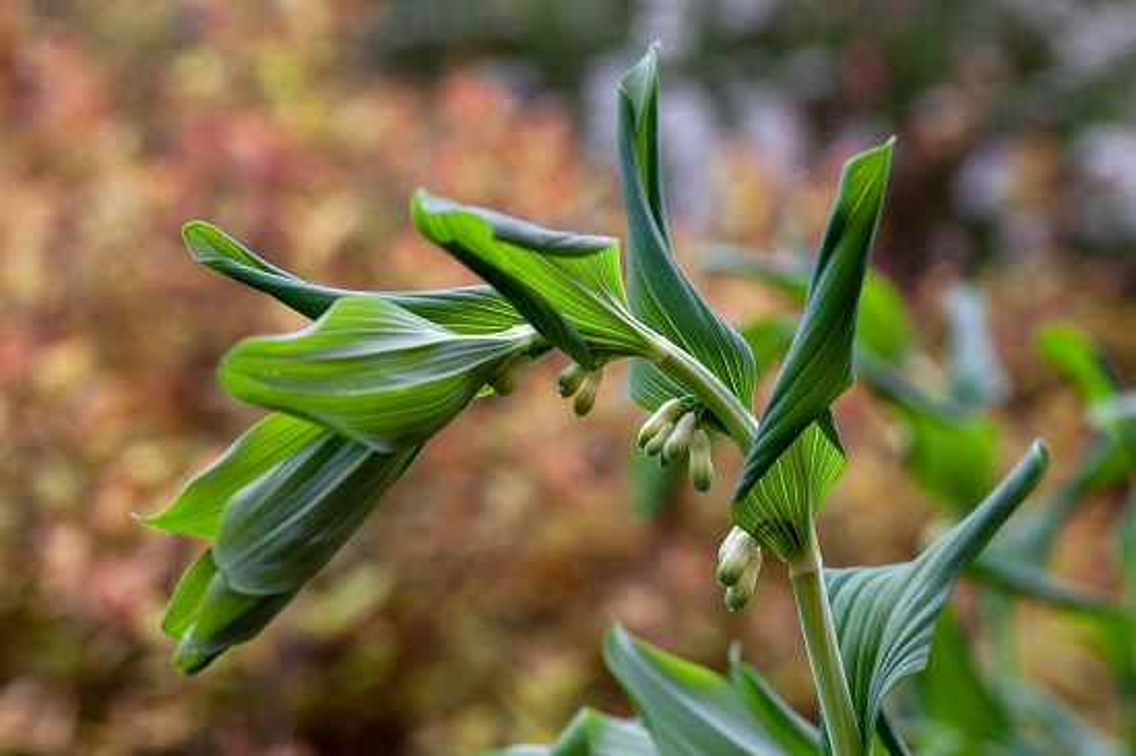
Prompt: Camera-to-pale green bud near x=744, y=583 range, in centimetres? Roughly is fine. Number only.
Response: 49

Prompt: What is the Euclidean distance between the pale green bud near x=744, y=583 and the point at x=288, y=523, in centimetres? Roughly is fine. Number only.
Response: 11

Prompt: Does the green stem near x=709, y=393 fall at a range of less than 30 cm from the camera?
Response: Nope

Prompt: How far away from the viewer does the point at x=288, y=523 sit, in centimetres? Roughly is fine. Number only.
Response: 44

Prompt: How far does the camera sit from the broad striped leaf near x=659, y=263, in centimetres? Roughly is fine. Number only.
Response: 50

